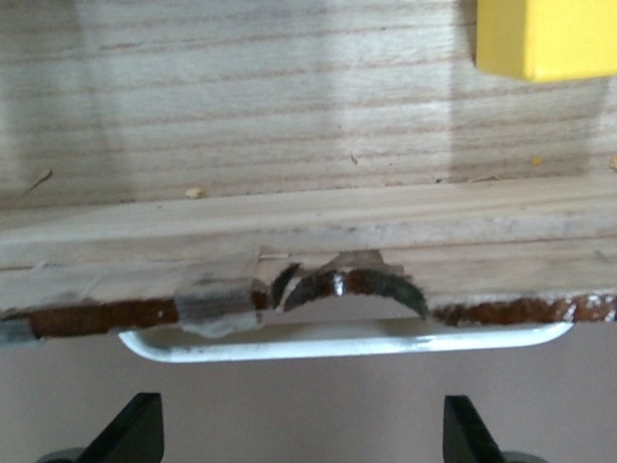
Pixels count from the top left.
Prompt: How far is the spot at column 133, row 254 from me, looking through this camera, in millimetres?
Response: About 179 mm.

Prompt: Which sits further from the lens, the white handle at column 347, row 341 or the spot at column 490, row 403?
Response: The spot at column 490, row 403.

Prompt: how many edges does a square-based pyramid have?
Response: eight edges

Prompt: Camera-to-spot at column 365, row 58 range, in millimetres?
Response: About 194 mm.

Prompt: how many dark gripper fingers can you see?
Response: two

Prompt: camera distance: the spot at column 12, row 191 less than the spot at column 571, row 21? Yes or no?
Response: No.

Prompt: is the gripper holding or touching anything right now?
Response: no, the gripper doesn't seem to be holding or touching anything.

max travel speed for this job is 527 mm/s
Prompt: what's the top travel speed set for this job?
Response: 527 mm/s

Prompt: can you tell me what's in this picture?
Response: a close view down at a worn wooden drawer with a pale handle on its front, a yellow object inside it and two dark gripper fingers at the bottom.

